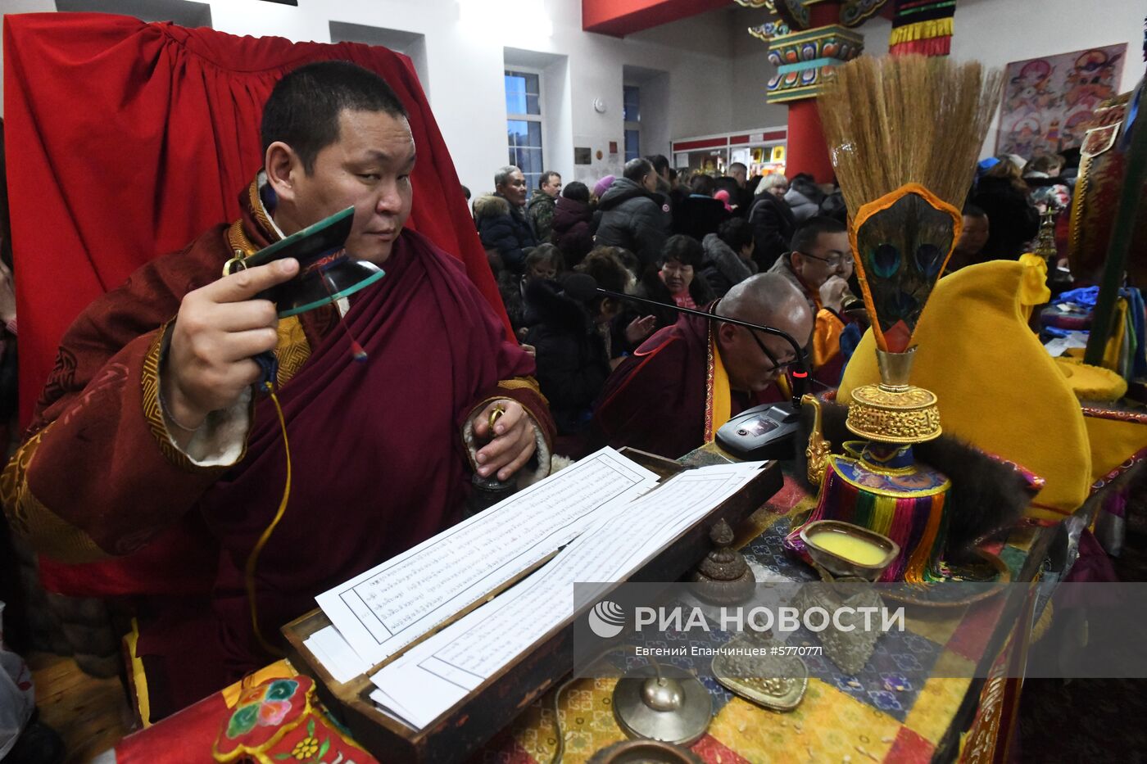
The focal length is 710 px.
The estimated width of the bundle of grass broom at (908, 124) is 158 mm.
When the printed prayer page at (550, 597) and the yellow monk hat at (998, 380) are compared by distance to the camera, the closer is the printed prayer page.
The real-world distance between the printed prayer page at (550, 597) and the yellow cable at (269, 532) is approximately 321 mm.
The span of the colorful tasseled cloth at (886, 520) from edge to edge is 121 mm.
